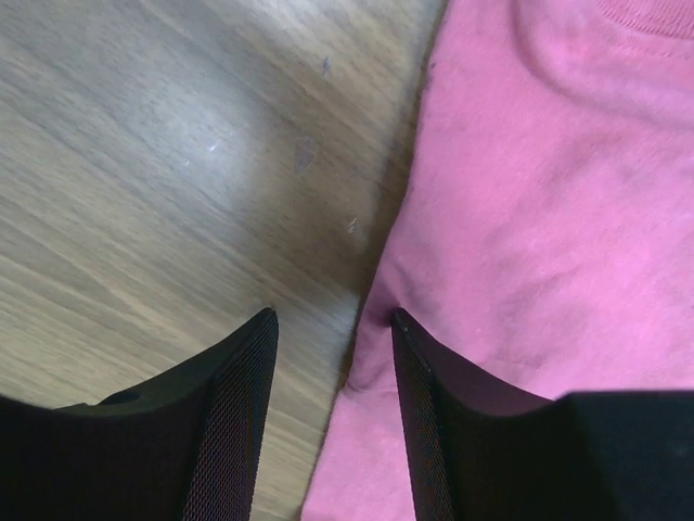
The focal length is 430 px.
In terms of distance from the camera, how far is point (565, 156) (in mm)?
130

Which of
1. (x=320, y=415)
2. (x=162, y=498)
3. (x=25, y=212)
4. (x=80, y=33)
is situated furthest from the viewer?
(x=320, y=415)

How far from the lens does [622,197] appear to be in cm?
13.6

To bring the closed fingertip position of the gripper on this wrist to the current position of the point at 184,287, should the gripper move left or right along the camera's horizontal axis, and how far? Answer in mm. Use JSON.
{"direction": "left", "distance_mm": 52}

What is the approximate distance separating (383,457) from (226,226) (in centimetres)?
12.4

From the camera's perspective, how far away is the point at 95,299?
0.148 meters

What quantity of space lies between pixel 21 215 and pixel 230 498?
112mm

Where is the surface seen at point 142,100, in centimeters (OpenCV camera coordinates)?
(-5.9, -4.7, 12.0)

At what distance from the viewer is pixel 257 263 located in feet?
0.472

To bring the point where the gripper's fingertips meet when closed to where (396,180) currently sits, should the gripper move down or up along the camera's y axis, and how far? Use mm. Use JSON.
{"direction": "up", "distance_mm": 43}

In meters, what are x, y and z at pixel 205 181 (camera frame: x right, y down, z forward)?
(-0.045, -0.026, 0.131)

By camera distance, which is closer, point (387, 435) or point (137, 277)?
point (137, 277)

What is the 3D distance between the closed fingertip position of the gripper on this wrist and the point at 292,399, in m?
0.048

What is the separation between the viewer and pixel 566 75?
0.119 meters

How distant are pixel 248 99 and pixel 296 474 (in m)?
0.160

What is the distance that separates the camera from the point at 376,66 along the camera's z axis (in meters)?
0.117

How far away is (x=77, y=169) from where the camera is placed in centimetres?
12.8

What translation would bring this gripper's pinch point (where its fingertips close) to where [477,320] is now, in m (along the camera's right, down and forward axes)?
(0.053, 0.004, 0.007)

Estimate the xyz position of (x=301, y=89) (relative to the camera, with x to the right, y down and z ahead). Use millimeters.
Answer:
(-14, -50, 120)

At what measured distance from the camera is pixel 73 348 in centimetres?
15.8

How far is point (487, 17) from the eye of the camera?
112 mm

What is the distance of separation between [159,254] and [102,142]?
1.50 inches

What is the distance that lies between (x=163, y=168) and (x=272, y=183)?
3.3cm

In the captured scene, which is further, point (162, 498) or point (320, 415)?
point (320, 415)

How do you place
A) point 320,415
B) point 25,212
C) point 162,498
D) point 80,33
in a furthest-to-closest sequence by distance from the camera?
point 320,415 > point 25,212 > point 80,33 > point 162,498

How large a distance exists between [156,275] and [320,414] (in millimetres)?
86

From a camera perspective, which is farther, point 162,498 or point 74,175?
point 74,175
